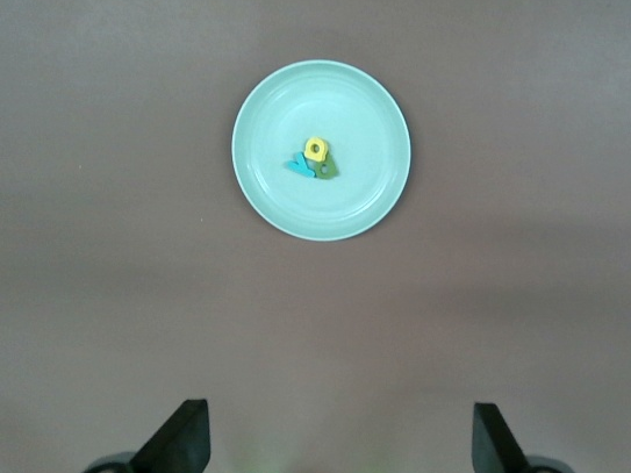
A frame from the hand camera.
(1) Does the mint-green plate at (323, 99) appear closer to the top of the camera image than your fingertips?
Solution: yes
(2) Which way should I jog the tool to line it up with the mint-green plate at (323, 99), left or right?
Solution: left
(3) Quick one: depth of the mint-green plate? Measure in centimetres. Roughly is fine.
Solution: 50
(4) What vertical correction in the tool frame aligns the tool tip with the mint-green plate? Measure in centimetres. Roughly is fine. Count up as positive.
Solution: +19
